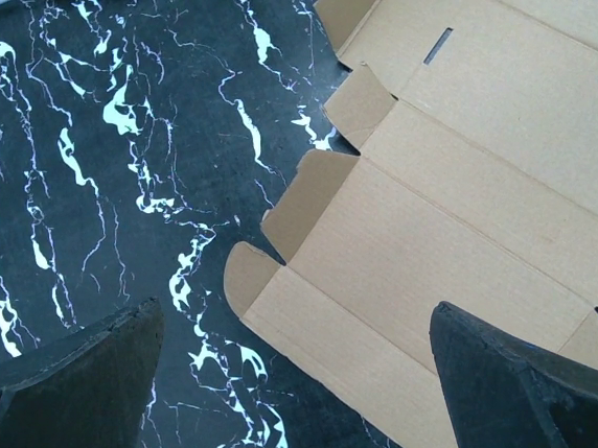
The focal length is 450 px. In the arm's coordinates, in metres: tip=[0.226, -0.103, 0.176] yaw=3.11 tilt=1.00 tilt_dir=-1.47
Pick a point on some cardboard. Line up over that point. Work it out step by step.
Cardboard: at (533, 114)
Going straight down, the gripper lands at: (346, 307)
Offset right in the picture ≈ 0.123 m
Offset up in the picture ≈ 0.125 m
Picture right, in the arm's axes = (cos(yaw), sin(yaw)) = (cos(3.11), sin(3.11)) = (-1.000, 0.032)
Picture up, in the arm's axes = (-sin(yaw), cos(yaw)) = (-0.032, -1.000)
Move = offset right · picture right + offset up · picture up = 0.123 · (-1.000, 0.032) + 0.125 · (-0.032, -1.000) = (-0.127, -0.121) m
New position = tip + move = (0.226, -0.103) + (-0.127, -0.121) = (0.099, -0.224) m
Distance to move = √((-0.127)² + (-0.121)²) = 0.175 m
Lined up already (within 0.02 m)? 0.175 ≥ 0.02, so no
